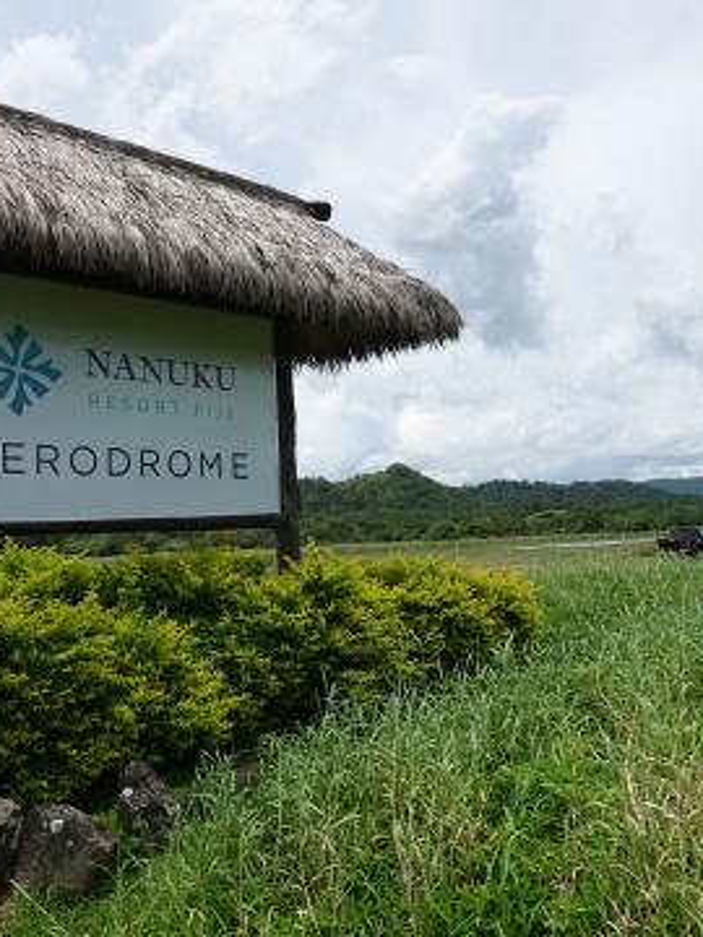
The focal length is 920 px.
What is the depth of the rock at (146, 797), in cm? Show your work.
Endpoints: (145, 762), (145, 844)
Real size ≈ 36.9 cm
Size in the image = 844 − 762 = 82 px
Distance from the camera = focal length × real size ÷ size in the image = 920 × 36.9 ÷ 82 = 414.0 cm
